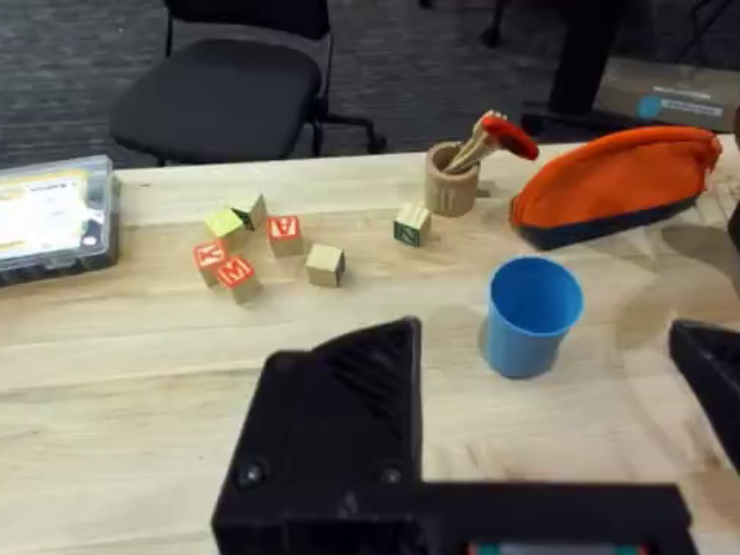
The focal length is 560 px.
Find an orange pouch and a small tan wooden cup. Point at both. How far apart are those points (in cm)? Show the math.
Orange pouch: pixel (628, 179), depth ≈ 58.6 cm
Small tan wooden cup: pixel (449, 190), depth ≈ 59.5 cm
Gap across the image ≈ 18.6 cm
Depth gap = 59.5 − 58.6 = 0.9 cm
Straight-line distance = √(gap across the image² + depth gap²) = √(18.6² + 0.9²) = 18.6 cm
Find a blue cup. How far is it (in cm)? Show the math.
Pixel: (535, 290)
Edge pixels: (528, 376), (540, 258)
Apparent size = √((540 − 528)² + (376 − 258)²) = 119 px
Real size ≈ 10.7 cm
Depth = focal length × real size / apparent size = 560 × 10.7 / 119 = 50.4 cm
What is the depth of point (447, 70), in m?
2.196
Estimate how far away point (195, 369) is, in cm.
51.6
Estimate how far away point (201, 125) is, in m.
1.298
